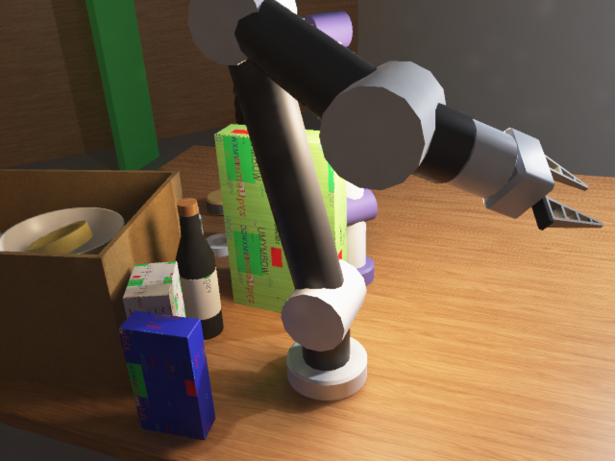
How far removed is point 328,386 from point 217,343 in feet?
0.725

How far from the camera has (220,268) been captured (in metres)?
1.122

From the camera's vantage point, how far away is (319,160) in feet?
2.703

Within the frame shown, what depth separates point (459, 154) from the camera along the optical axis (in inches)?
19.69

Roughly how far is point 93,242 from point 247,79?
17.69 inches

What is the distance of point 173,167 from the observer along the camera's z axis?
162.8 centimetres

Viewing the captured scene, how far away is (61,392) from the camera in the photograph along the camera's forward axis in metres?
0.827

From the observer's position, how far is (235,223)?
0.931m

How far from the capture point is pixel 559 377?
2.695 ft

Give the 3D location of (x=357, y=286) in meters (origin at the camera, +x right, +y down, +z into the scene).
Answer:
(0.068, 0.076, 0.783)

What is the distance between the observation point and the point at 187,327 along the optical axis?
67.9 centimetres

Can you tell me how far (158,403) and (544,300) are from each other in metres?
0.654

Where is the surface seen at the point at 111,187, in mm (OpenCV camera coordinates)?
(-348, -76, 1014)

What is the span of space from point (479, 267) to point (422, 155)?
0.680m

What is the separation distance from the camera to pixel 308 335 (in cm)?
75.9

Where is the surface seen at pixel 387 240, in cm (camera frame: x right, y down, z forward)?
(16.5, 2.1, 119.6)

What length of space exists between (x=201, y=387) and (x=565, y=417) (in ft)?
1.540
